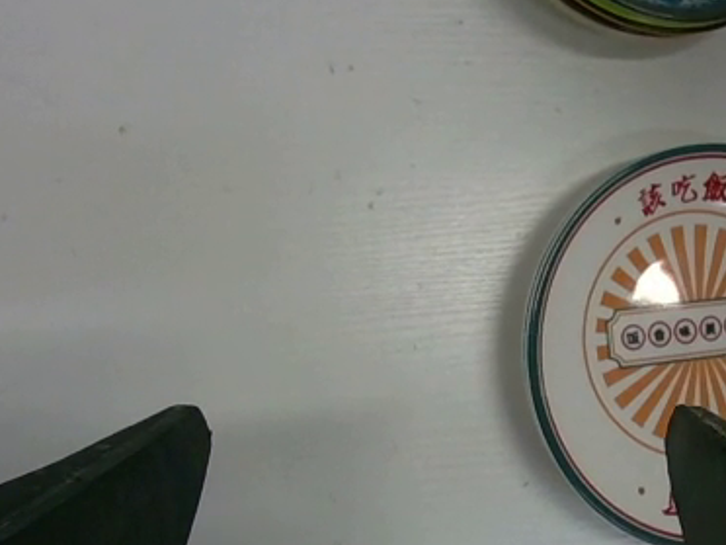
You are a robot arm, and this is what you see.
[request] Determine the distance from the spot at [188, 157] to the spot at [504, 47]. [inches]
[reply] 5.5 inches
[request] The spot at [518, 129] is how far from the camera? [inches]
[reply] 13.1 inches
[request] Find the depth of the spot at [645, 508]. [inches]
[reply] 12.3 inches
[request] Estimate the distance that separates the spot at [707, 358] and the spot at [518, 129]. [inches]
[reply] 5.2 inches
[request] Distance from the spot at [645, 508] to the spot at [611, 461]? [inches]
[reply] 1.0 inches
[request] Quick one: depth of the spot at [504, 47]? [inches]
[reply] 13.2 inches
